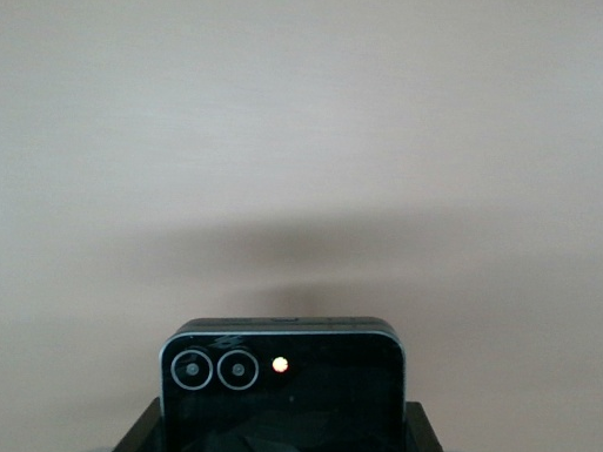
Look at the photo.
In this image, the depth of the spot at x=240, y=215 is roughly 26 centimetres.
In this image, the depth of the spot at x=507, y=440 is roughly 29 centimetres.
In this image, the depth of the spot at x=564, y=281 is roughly 28 centimetres.
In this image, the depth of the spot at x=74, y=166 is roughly 25 centimetres.
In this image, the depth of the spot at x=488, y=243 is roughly 27 centimetres.
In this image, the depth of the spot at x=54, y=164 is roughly 25 centimetres.
